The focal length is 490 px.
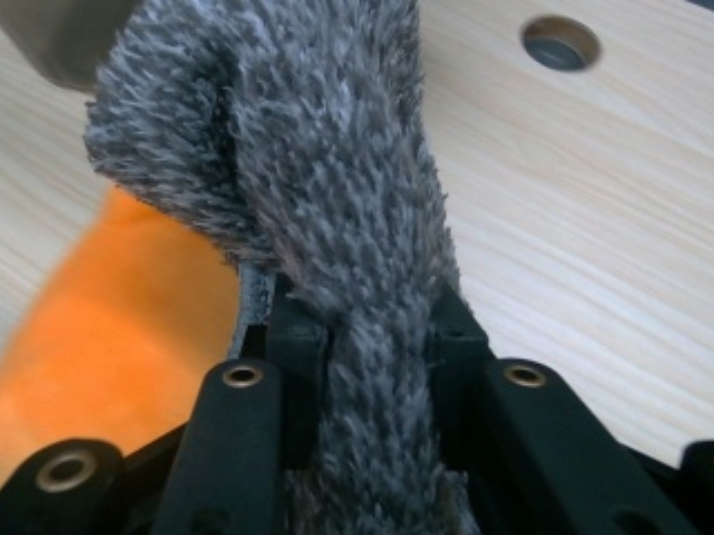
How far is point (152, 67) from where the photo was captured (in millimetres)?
77

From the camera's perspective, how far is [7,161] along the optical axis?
0.238 meters

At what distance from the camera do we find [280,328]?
75 mm

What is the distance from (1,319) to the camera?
0.204 meters

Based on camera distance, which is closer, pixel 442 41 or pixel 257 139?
pixel 257 139

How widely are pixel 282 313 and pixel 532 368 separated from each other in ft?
0.130

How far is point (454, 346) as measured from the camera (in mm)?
76

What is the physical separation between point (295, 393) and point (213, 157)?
0.140 ft

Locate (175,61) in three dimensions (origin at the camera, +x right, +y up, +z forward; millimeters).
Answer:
(-30, 34, 77)

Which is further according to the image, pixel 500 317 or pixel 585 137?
pixel 585 137

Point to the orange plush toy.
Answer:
(99, 335)

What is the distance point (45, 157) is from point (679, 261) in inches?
12.92

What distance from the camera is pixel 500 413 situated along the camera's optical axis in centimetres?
6.7

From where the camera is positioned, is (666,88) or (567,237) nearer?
(567,237)

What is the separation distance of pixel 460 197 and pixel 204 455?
0.725ft

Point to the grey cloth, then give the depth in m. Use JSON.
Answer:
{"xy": [344, 201], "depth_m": 0.074}

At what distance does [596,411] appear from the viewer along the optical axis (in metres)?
0.216

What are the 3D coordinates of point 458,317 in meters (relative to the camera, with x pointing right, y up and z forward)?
(0.016, -0.008, 0.081)

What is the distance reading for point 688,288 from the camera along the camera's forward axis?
24.7 centimetres
